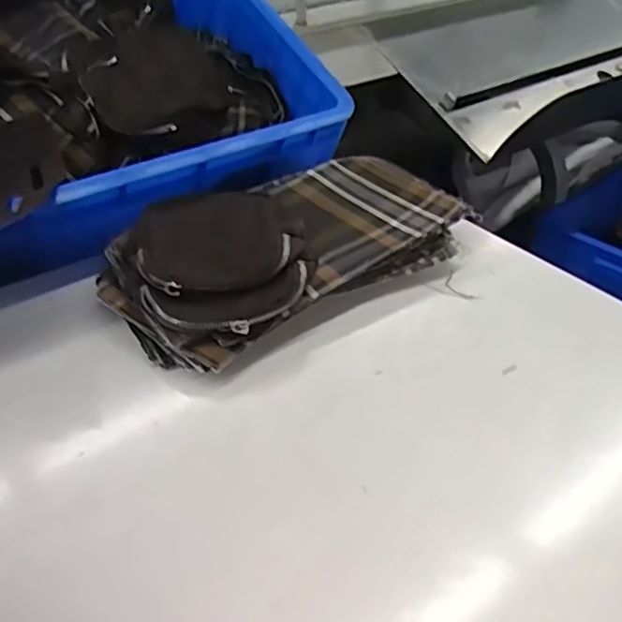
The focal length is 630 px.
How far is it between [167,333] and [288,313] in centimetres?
8.9

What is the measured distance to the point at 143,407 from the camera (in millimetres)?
422

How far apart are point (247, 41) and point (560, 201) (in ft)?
2.338

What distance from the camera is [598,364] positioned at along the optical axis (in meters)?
0.445

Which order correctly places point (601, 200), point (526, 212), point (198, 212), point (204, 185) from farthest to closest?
1. point (526, 212)
2. point (601, 200)
3. point (204, 185)
4. point (198, 212)

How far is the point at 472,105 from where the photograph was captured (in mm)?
1027

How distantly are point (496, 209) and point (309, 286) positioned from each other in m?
0.946

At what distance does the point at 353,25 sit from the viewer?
110.6 centimetres

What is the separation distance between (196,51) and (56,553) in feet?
1.709

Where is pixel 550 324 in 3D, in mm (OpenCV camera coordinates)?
(185, 10, 483)

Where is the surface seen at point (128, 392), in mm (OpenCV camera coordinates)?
(-125, 56, 430)

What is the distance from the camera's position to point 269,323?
460 mm

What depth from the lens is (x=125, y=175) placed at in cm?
54.4

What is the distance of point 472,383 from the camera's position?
437 millimetres

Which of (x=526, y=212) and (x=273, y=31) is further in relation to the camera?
(x=526, y=212)

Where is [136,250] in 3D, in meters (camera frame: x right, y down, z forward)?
(-0.135, -0.047, 0.484)

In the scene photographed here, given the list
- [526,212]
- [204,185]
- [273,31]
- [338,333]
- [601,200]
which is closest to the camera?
[338,333]

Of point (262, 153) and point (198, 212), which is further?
point (262, 153)

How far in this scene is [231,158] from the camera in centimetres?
60.3

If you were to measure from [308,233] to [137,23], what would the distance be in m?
0.383

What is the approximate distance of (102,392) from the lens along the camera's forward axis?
432 mm

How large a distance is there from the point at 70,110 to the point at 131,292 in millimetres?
259
